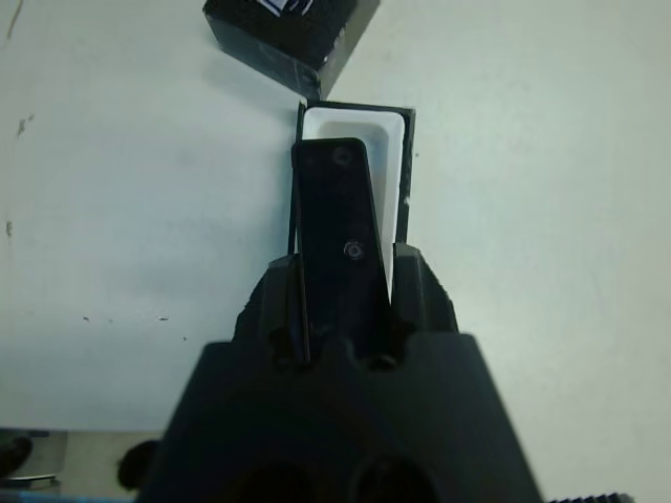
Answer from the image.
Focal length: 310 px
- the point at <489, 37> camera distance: 159 mm
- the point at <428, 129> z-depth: 158 mm
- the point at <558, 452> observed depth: 166 mm
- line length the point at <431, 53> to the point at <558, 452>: 220 mm
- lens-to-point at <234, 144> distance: 154 mm
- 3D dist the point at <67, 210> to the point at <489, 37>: 230 mm
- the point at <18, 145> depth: 150 mm
